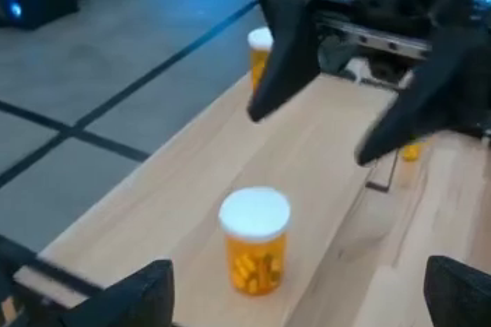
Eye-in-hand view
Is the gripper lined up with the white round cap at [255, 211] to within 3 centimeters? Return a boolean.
false

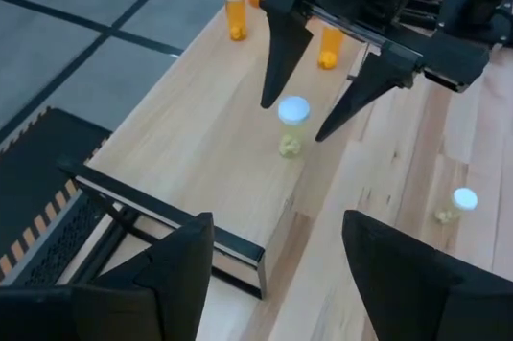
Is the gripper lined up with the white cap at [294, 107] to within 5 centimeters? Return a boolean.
true

